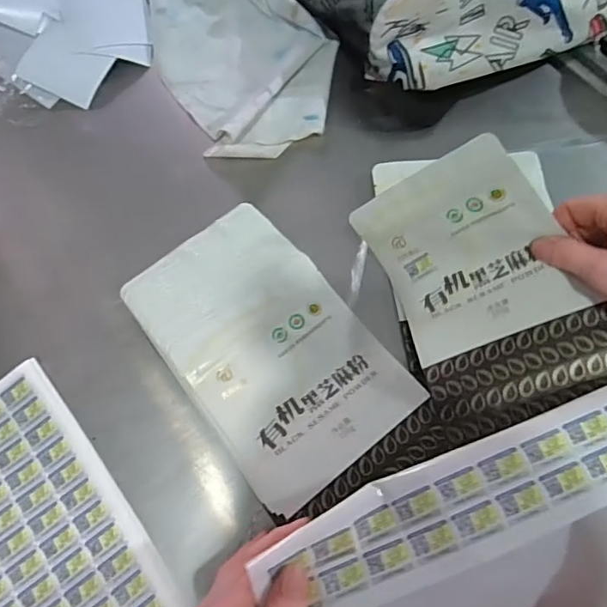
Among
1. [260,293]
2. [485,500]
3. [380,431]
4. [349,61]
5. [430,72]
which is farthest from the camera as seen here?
[349,61]

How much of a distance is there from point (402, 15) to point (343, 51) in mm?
106

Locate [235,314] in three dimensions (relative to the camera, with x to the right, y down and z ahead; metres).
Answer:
(-0.055, 0.008, 0.425)

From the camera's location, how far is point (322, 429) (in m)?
0.395

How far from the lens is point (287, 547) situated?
30.1 centimetres

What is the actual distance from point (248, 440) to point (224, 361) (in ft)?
0.204

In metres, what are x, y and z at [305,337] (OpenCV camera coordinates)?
(0.001, 0.027, 0.423)

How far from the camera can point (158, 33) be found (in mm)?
570

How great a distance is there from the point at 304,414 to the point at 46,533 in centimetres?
21.6

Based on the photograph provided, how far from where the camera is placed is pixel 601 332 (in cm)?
36.5

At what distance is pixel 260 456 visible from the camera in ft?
1.284

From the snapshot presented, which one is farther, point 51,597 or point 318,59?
point 318,59

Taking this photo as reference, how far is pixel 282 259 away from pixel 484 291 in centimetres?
16.4

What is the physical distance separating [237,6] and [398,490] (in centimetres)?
55.2

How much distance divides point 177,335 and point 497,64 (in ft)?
1.288

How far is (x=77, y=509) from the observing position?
410mm

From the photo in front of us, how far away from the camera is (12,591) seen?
0.391m

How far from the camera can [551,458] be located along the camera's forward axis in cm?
31.5

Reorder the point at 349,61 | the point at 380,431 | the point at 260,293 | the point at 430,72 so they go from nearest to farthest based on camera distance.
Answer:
the point at 380,431, the point at 260,293, the point at 430,72, the point at 349,61

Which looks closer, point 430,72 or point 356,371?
point 356,371

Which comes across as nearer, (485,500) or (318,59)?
(485,500)

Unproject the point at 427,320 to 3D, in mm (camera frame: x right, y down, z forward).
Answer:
(100, 13, 431)

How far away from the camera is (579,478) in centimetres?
31.1
